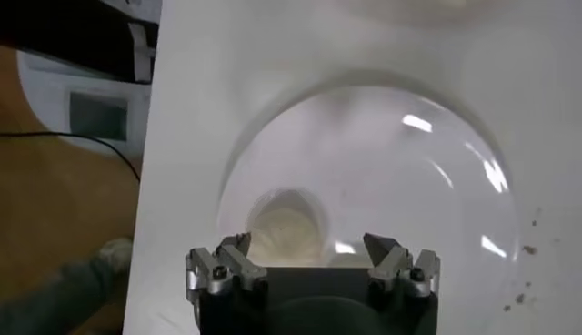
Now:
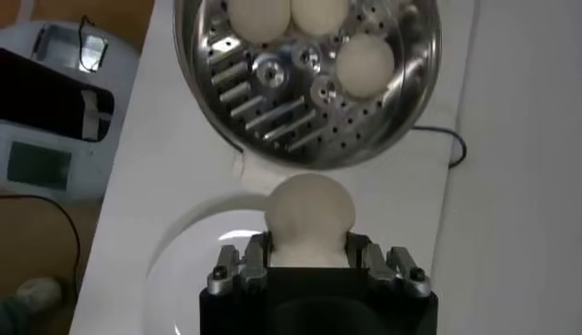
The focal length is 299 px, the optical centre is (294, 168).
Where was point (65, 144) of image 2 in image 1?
[120, 90]
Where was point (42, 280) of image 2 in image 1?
[120, 241]
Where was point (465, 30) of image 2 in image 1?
out of view
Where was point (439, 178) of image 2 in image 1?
out of view
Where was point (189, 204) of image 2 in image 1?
[269, 94]
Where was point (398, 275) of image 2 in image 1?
on the gripper
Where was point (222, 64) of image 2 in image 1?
out of view
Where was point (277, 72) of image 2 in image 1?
out of view
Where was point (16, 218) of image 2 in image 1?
[90, 180]
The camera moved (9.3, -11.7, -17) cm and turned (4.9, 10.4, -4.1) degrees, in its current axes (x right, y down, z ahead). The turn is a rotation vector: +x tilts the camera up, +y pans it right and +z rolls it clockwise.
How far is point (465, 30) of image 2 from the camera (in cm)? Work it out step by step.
Match in image 1: out of view, so can't triangulate
Estimated depth ≈ 59.6 cm
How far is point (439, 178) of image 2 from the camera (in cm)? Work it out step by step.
Match in image 1: out of view, so can't triangulate
Estimated depth ≈ 57.3 cm
